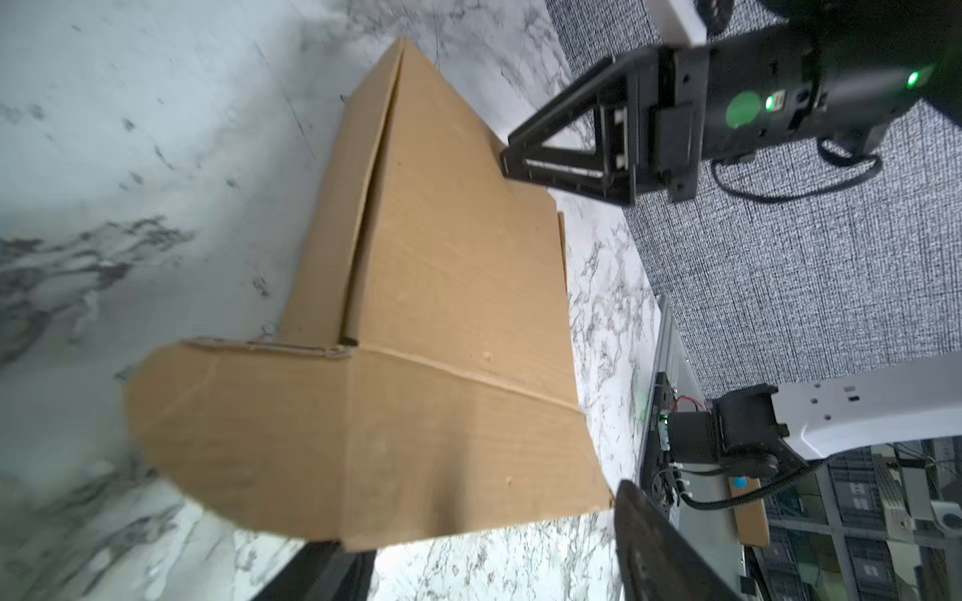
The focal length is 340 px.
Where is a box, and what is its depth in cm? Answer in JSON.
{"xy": [443, 312], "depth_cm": 13.3}
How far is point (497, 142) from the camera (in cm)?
21.1
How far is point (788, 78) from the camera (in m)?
0.153
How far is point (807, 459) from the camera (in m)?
0.356
